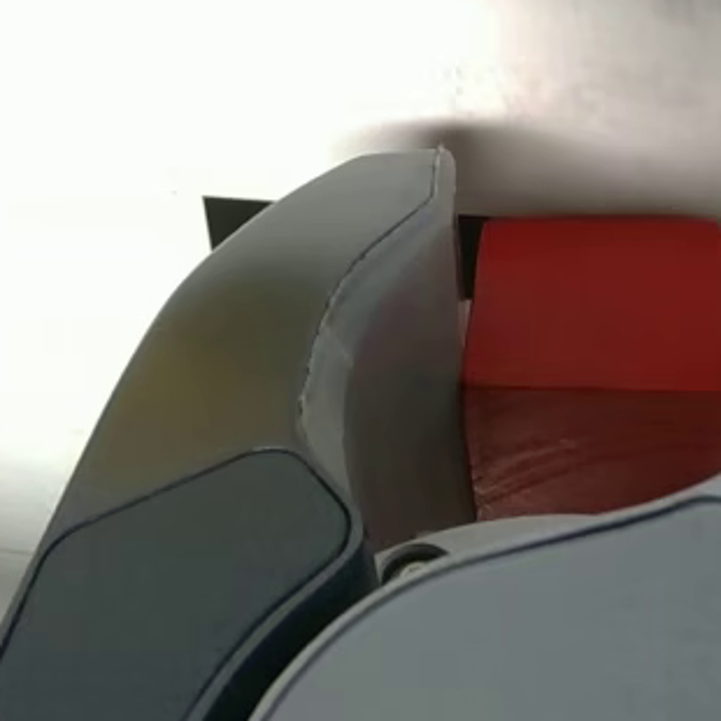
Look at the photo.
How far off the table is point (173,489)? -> 9.0 cm.
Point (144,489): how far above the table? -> 9.0 cm.
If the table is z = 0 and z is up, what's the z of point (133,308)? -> 0.0 cm.
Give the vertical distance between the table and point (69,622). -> 10.2 cm.
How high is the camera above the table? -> 13.8 cm.
